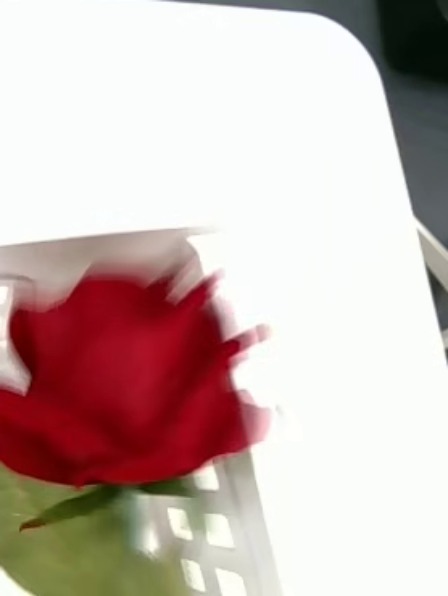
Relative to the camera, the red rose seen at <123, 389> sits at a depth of 26.3 centimeters.
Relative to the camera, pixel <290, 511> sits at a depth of 34.9 centimeters.
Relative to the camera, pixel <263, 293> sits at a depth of 37.5 centimeters.
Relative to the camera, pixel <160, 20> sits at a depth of 38.5 centimeters.
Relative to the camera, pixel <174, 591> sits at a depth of 29.5 centimeters.
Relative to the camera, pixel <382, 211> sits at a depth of 42.4 centimeters.
